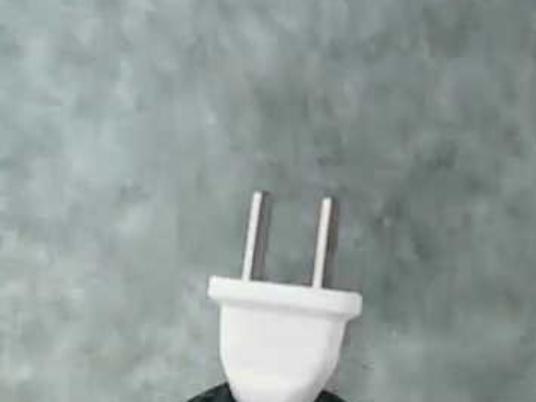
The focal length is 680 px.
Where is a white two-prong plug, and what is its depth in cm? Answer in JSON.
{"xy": [280, 333], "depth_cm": 11.5}
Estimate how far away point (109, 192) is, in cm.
14.2
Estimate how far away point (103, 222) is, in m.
0.144
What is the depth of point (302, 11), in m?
0.131
